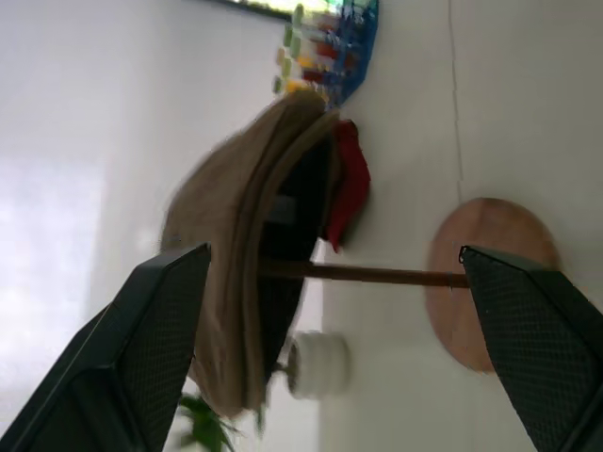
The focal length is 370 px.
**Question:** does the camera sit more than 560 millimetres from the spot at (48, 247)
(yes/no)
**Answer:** yes

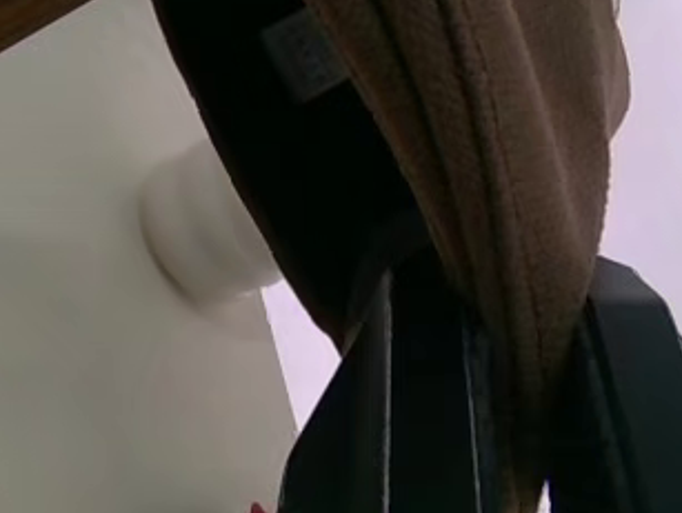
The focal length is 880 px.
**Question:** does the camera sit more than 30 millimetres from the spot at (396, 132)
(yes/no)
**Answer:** yes

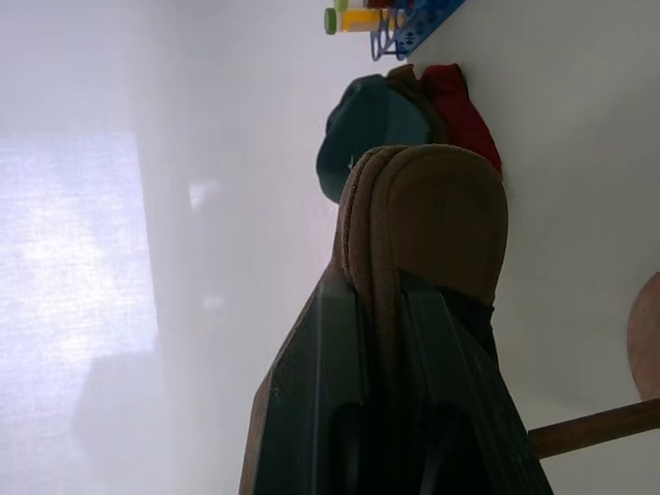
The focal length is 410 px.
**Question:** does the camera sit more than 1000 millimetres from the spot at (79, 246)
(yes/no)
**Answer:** no

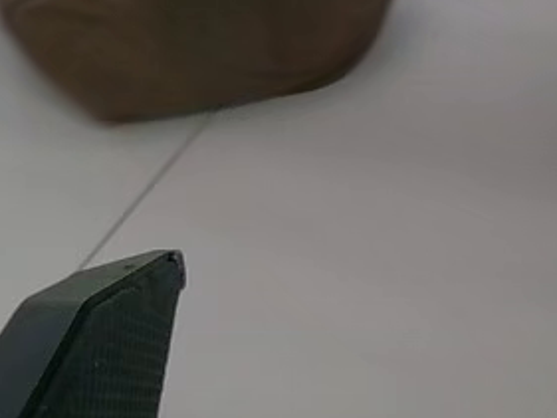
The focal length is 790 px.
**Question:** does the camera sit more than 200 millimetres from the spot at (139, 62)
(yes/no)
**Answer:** yes

